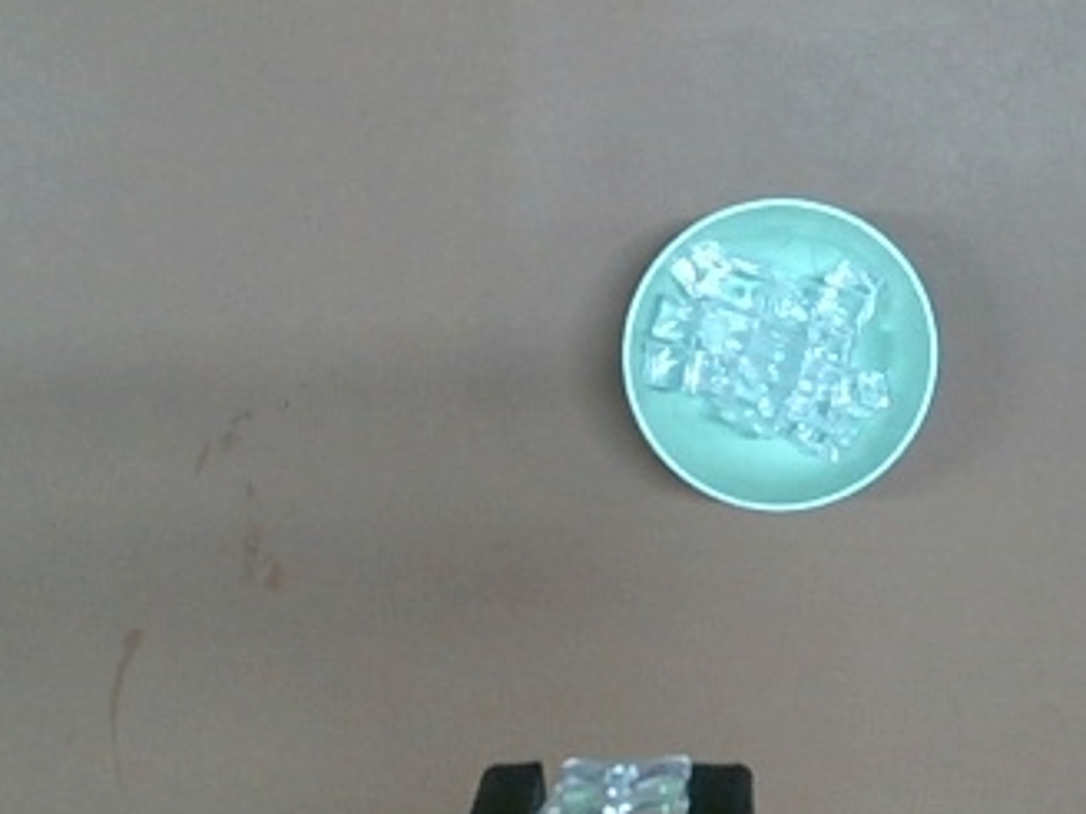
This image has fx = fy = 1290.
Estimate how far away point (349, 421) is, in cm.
60.3
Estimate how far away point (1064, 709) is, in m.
0.62
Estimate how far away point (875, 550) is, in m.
0.61
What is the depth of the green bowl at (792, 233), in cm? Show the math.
Real size ≈ 13.5 cm
Edges: (779, 200), (779, 511)
Size in the image = 511 - 200 = 311 px
Distance = focal length × real size / size in the image = 1290 × 13.5 / 311 = 56.0 cm
